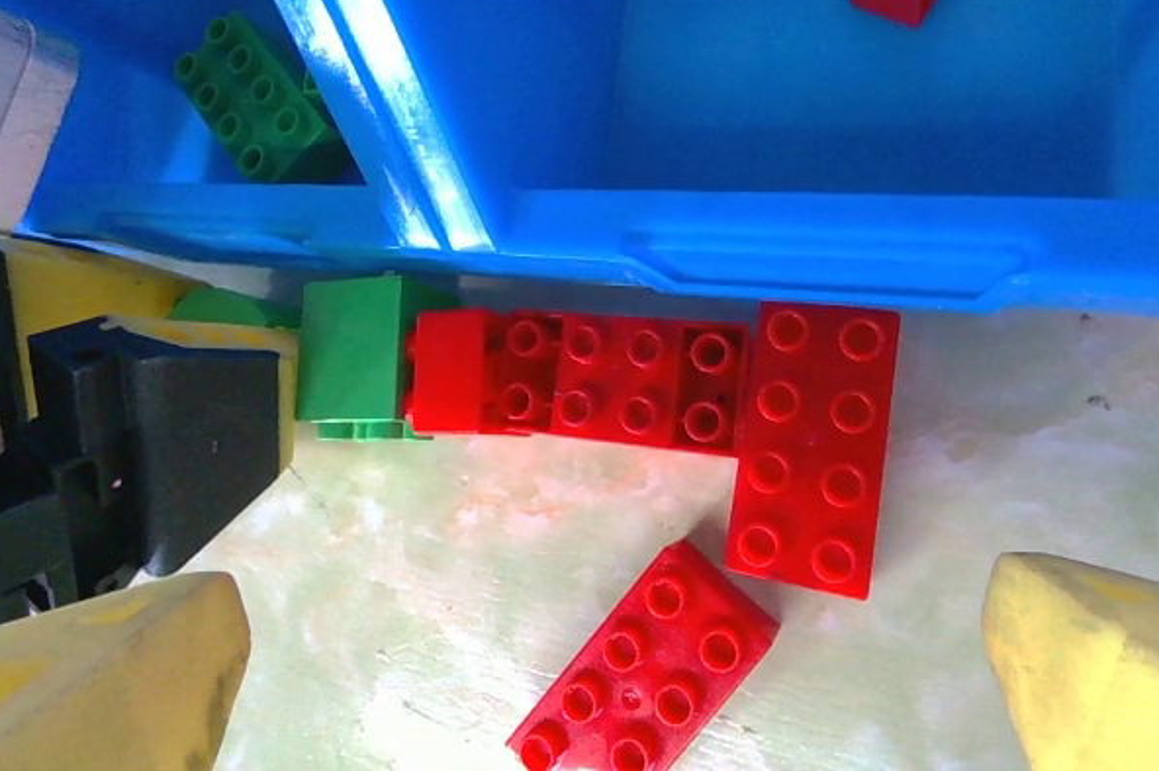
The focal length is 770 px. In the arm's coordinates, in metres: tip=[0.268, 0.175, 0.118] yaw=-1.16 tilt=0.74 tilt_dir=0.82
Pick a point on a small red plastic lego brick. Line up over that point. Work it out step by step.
Small red plastic lego brick: at (682, 642)
Where the gripper would land: (741, 544)
Offset right in the picture ~ -0.015 m
Offset up in the picture ~ -0.022 m
Picture right, in the arm's axes = (cos(yaw), sin(yaw)) = (cos(-1.16), sin(-1.16)) = (0.399, -0.917)
Picture up, in the arm's axes = (-sin(yaw), cos(yaw)) = (0.917, 0.399)
Move = offset right * picture right + offset up * picture up = -0.015 * (0.399, -0.917) + (-0.022) * (0.917, 0.399) = (-0.026, 0.005) m
New position = tip + move = (0.268, 0.175) + (-0.026, 0.005) = (0.242, 0.180) m
Distance to move = sqrt((-0.026)**2 + 0.005**2) = 0.026 m
Lined up before the move (within 0.02 m)? 0.026 >= 0.02, so no
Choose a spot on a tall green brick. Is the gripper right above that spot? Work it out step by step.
Tall green brick: at (355, 319)
Where the gripper would land: (741, 544)
Offset right in the picture ~ -0.097 m
Offset up in the picture ~ 0.058 m
Picture right, in the arm's axes = (cos(yaw), sin(yaw)) = (cos(-1.16), sin(-1.16)) = (0.399, -0.917)
Picture up, in the arm's axes = (-sin(yaw), cos(yaw)) = (0.917, 0.399)
Move = offset right * picture right + offset up * picture up = -0.097 * (0.399, -0.917) + 0.058 * (0.917, 0.399) = (0.014, 0.112) m
New position = tip + move = (0.268, 0.175) + (0.014, 0.112) = (0.282, 0.287) m
Distance to move = sqrt(0.014**2 + 0.112**2) = 0.113 m
Lined up (within 0.02 m)? 0.113 >= 0.02, so no
